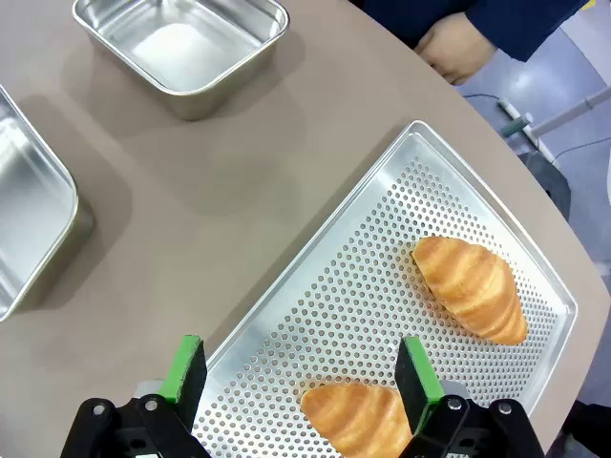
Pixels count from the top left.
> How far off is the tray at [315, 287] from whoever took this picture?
It's roughly 269 millimetres from the lens.
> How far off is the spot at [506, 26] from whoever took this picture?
It's roughly 314 millimetres from the lens.
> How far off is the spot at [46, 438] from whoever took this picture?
It's roughly 201 millimetres from the lens.
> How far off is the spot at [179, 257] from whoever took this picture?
It's roughly 252 millimetres from the lens.
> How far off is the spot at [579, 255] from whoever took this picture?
It's roughly 347 millimetres from the lens.
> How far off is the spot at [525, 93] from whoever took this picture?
It's roughly 1572 millimetres from the lens.
